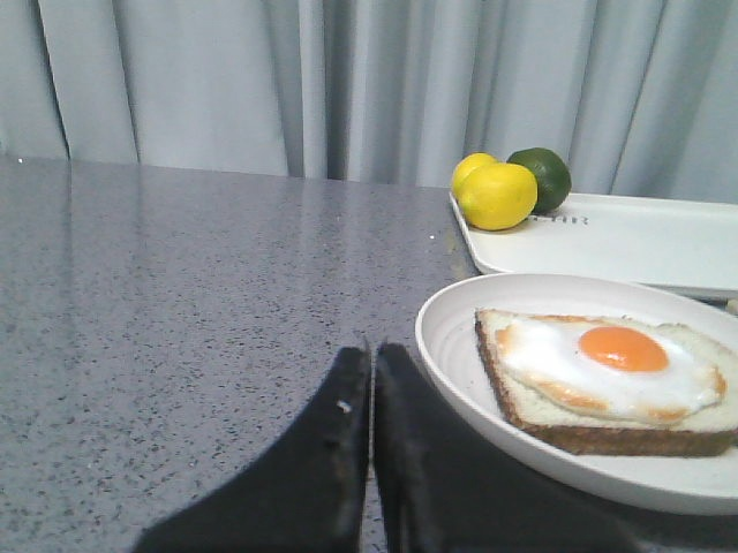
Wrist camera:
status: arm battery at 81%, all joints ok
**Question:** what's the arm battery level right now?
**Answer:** 81%

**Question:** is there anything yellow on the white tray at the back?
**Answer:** yes, there's something yellow on the tray.

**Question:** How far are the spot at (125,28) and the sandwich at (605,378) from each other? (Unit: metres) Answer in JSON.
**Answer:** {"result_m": 0.663}

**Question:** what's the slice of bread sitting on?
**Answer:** the bread is on a white plate.

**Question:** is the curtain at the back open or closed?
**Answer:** closed

